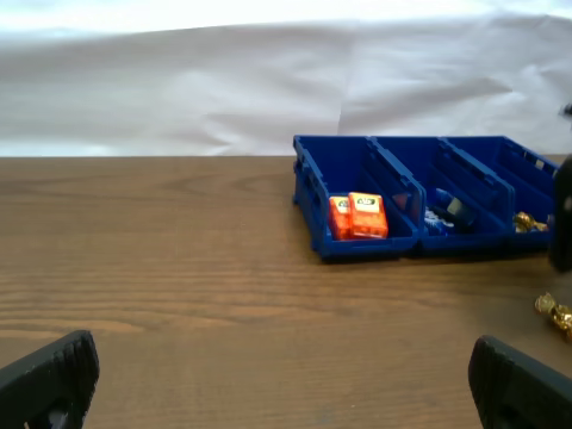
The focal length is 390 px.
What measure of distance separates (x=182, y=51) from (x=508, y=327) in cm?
49.5

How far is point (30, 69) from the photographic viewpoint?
50.3 centimetres

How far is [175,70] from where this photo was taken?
0.530 meters

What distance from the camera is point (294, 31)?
524mm

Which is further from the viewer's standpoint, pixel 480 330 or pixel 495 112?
pixel 495 112

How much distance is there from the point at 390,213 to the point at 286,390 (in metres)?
0.223

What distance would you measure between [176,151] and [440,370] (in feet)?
1.527

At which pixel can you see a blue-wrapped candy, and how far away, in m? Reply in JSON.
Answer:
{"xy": [445, 212], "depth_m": 0.464}

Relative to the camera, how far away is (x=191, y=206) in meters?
0.476

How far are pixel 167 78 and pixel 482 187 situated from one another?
0.427 meters

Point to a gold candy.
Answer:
(524, 223)

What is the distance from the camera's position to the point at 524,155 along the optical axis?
0.484m

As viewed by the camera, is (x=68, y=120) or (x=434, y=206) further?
(x=68, y=120)

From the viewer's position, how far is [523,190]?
0.486m

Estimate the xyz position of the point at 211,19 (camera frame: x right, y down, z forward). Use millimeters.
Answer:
(-98, -256, 503)

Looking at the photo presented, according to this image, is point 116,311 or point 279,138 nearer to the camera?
point 116,311

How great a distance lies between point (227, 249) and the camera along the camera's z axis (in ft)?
1.334

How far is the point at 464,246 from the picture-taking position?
1.326 feet

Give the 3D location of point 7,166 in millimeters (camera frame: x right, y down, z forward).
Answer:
(-393, -68, 531)
